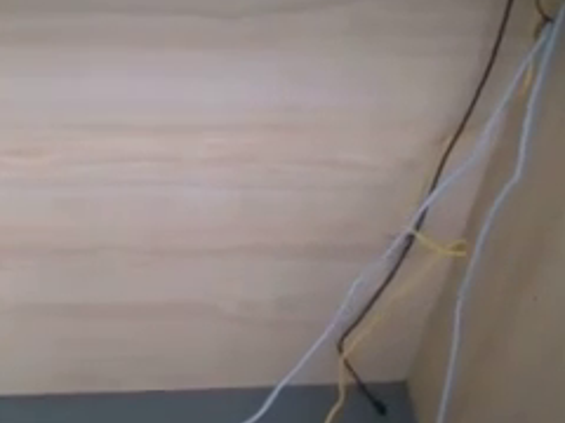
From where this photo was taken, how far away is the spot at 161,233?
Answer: Approx. 102.6 cm
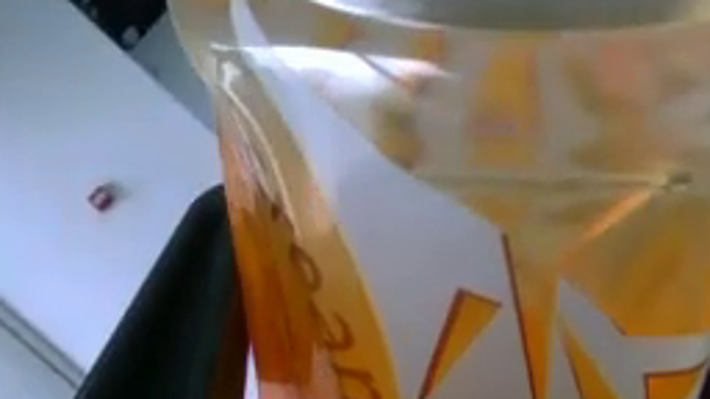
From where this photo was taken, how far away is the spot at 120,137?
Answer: Approx. 364.1 cm
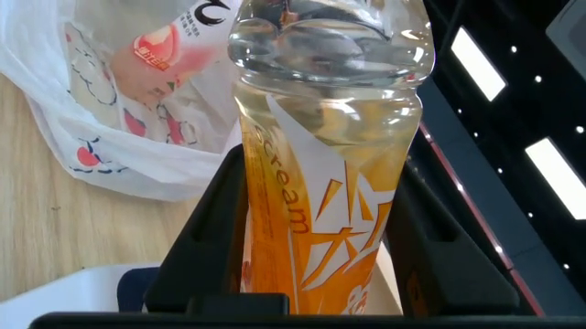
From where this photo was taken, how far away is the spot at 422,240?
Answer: Approx. 7.9 cm
